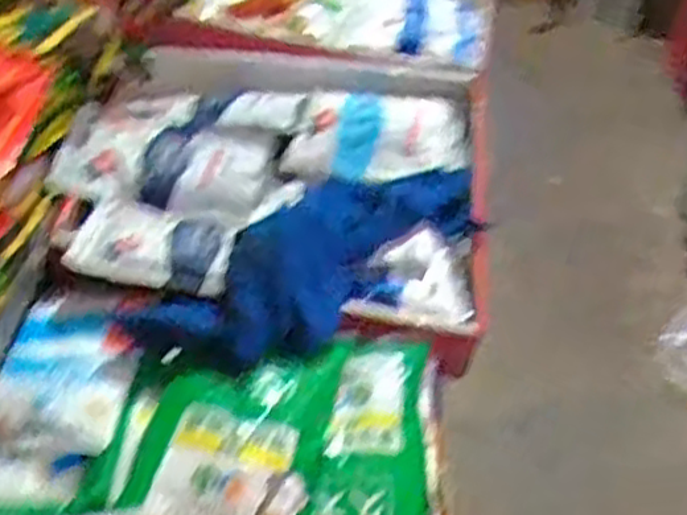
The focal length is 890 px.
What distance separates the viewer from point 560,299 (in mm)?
2020

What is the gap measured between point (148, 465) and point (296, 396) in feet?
0.389

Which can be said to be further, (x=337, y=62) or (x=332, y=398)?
(x=337, y=62)

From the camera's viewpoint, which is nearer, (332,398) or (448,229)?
(332,398)

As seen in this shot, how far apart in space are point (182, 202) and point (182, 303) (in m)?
0.148

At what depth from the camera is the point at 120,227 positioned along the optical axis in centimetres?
79.9

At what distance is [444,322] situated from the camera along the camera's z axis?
0.747 meters

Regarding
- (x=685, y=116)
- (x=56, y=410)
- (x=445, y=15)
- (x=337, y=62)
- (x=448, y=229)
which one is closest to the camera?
(x=56, y=410)

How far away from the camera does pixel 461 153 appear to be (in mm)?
838

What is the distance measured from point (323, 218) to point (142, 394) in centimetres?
21.8

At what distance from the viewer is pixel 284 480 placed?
2.054 ft

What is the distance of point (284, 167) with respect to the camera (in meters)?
0.881

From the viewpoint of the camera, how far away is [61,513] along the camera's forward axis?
62.4 cm

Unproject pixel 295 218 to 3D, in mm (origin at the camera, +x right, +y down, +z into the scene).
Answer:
(-40, -33, 745)

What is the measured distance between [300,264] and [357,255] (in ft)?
0.225

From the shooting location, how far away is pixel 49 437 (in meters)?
0.652

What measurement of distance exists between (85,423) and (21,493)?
0.063 m

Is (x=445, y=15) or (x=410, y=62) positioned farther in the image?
(x=445, y=15)

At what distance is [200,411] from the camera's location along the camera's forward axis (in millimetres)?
649

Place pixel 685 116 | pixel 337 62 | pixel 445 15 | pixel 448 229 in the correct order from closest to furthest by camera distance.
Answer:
1. pixel 448 229
2. pixel 337 62
3. pixel 445 15
4. pixel 685 116

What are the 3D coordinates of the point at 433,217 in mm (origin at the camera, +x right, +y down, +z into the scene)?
(82, -37, 807)

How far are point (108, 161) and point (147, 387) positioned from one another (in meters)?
0.231

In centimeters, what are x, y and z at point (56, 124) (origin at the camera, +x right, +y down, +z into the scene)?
(-25.9, -12.0, 80.8)
